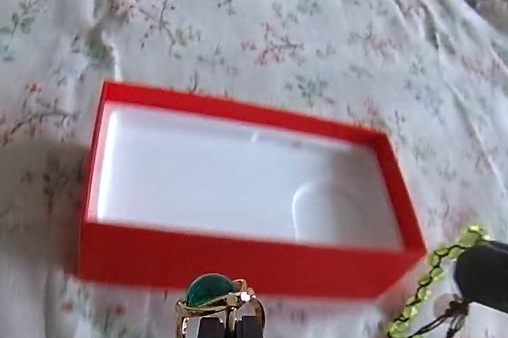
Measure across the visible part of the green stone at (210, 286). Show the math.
Physical size ≈ 1.4 cm
Edges: (185, 298), (229, 278)
Size in pixels = √((229 − 185)² + (298 − 278)²) = 48 px
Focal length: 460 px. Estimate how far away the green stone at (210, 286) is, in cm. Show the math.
Distance from the camera = focal length × physical size ÷ size in pixels = 460 × 1.4 ÷ 48 = 13.4 cm
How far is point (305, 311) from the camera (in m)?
0.257
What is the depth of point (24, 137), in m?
0.265
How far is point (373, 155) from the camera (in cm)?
29.4
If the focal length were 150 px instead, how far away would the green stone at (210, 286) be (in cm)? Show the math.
Distance from the camera = focal length × physical size ÷ size in pixels = 150 × 1.4 ÷ 48 = 4.4 cm
